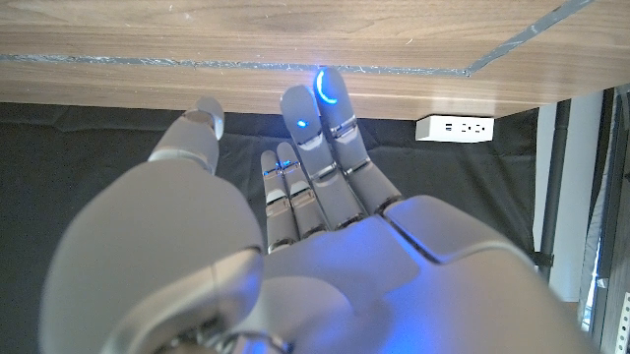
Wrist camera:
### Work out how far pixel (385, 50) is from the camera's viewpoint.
About 9.4 inches.

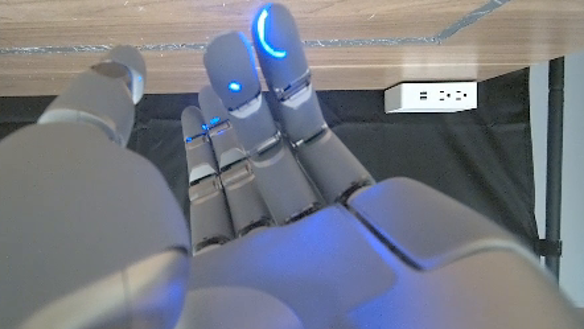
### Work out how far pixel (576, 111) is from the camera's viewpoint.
About 61.7 inches.

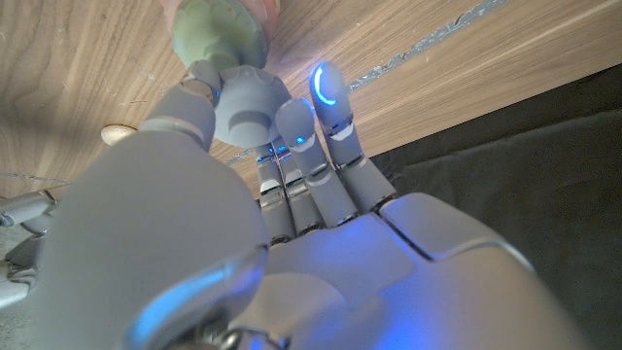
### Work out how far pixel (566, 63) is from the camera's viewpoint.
About 12.3 inches.

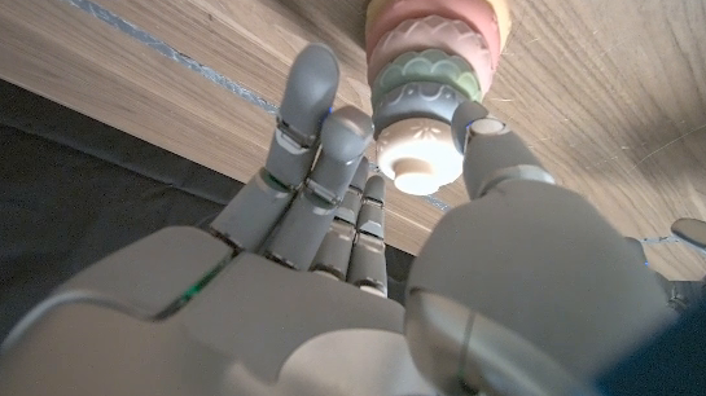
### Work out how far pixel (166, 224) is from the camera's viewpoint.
About 18.1 inches.

